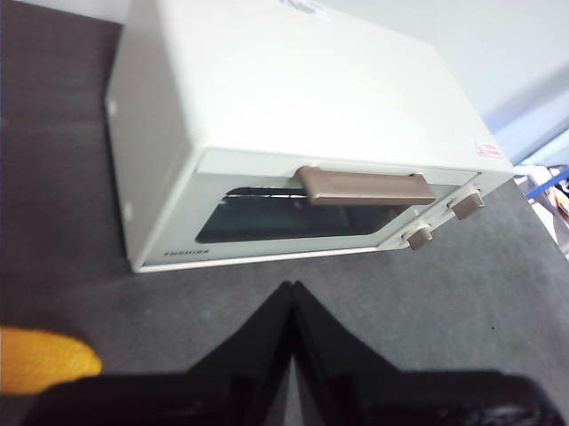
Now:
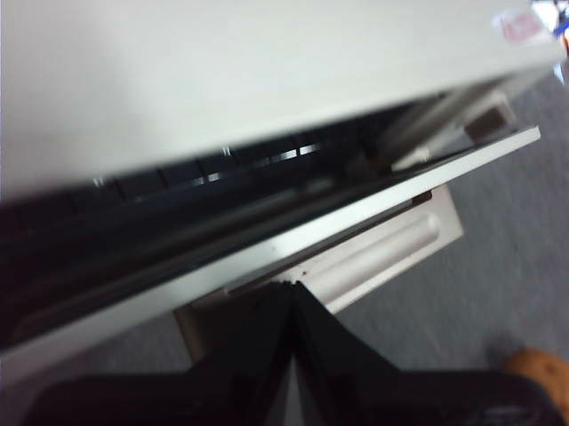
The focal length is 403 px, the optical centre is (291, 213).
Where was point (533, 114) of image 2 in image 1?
[514, 236]
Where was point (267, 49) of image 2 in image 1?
[357, 126]
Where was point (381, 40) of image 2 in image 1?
[409, 136]
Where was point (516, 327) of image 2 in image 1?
hidden
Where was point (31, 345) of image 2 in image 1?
moved
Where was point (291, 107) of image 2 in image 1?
[366, 151]
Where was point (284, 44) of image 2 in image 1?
[364, 127]
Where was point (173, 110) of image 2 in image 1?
[321, 138]
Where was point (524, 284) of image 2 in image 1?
[498, 356]
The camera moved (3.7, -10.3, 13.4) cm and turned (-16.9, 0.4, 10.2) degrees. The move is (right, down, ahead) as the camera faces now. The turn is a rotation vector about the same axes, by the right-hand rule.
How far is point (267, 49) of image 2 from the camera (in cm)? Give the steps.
In image 1: (357, 126)
Lens distortion: small
Without the rotation = (357, 126) rotated by (16.9, -0.4, -10.2) degrees = (332, -22)
Parallax in y = -22 - 49 = -71 px
Pixels from centre = -22 - 213 = -235 px
Depth = (focal length * move down - pixels from centre * move ahead) / parallax = (403 * (-10.3) - (-235) * 13.4) / (-71) = (-4150.9 - (-3149)) / (-71) = -1001.9 / (-71) = 14.1 cm
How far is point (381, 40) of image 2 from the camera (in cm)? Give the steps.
In image 1: (409, 136)
Lens distortion: small
Without the rotation = (409, 136) rotated by (16.9, -0.4, -10.2) degrees = (391, -21)
Parallax in y = -21 - 40 = -61 px
Pixels from centre = -21 - 213 = -234 px
Depth = (focal length * move down - pixels from centre * move ahead) / parallax = (403 * (-10.3) - (-234) * 13.4) / (-61) = (-4150.9 - (-3135.6)) / (-61) = -1015.3 / (-61) = 16.6 cm
